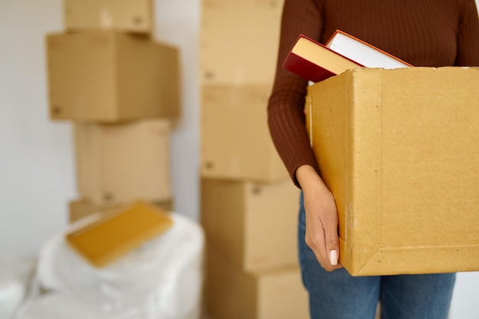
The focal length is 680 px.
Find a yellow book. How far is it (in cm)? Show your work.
Pixel: (118, 232)
Edge pixels: (73, 248), (167, 214)
Span in the image = √((167 - 73)² + (248 - 214)²) = 100 px
Actual span ≈ 29.4 cm
Distance = focal length · actual span / span in the image = 680 · 29.4 / 100 = 199.9 cm
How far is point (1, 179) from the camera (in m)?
2.79
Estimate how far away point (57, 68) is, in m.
2.31
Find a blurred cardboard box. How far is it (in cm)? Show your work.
Pixel: (111, 76)
Edge pixels: (48, 72), (178, 83)
Span in the image = √((178 - 48)² + (83 - 72)²) = 130 px
Actual span ≈ 43.8 cm
Distance = focal length · actual span / span in the image = 680 · 43.8 / 130 = 229.1 cm
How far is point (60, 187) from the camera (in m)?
2.90
